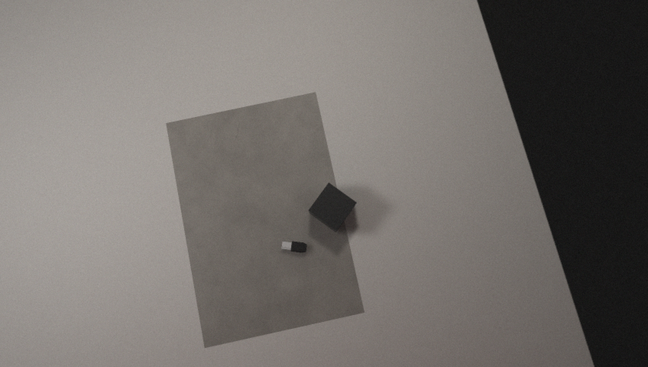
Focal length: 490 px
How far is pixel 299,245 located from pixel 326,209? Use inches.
3.1

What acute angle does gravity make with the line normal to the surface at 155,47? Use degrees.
0

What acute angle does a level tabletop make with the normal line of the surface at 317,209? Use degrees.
90

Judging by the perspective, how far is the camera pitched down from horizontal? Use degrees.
81

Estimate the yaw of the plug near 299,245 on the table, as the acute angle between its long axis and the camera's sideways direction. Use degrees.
7

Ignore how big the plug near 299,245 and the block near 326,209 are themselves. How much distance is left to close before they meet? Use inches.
1.7

